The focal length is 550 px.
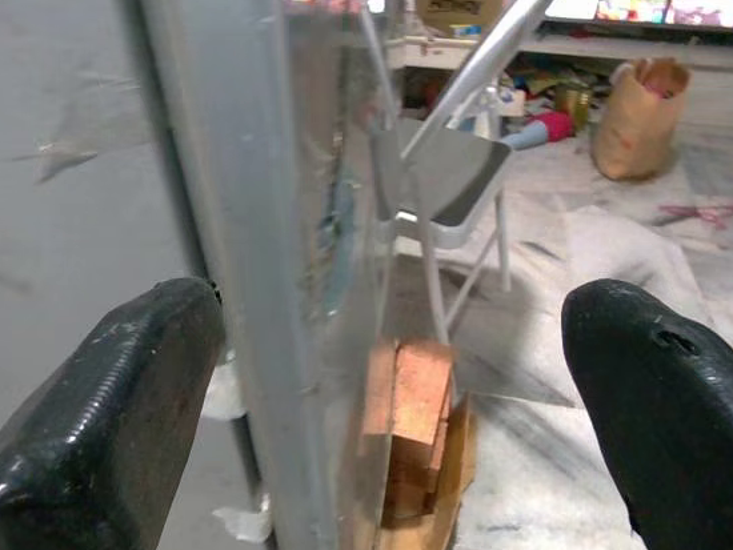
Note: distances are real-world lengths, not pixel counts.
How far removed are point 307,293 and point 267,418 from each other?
8.5 cm

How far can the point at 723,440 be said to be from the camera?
0.206 feet

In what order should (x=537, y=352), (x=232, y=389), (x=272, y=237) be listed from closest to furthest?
1. (x=272, y=237)
2. (x=232, y=389)
3. (x=537, y=352)

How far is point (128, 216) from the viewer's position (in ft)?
0.716

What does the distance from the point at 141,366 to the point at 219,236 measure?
6.15 inches

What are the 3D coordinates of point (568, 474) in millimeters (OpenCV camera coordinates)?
(361, 358, 977)

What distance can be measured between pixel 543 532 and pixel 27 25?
0.967m

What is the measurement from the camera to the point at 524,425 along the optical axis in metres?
1.058

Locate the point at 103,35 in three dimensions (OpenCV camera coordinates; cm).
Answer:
(-8.6, -7.9, 17.7)

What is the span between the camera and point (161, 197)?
0.211 meters

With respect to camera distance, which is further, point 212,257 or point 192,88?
point 212,257

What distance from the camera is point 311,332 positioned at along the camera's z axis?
0.840 ft

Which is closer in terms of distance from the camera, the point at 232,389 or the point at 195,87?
the point at 195,87

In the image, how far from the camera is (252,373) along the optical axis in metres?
0.266

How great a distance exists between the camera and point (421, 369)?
92.2 cm

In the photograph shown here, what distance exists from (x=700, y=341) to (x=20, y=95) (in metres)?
0.218

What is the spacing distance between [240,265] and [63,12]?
106 millimetres

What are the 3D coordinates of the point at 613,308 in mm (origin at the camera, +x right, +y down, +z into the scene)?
(40, 5, 89)

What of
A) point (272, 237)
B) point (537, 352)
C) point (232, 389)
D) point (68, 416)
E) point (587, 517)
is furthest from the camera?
point (537, 352)

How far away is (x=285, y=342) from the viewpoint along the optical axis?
252mm

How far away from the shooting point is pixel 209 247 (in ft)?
0.748

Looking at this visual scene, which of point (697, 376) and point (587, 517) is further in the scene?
point (587, 517)

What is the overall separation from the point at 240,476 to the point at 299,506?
4.5 centimetres
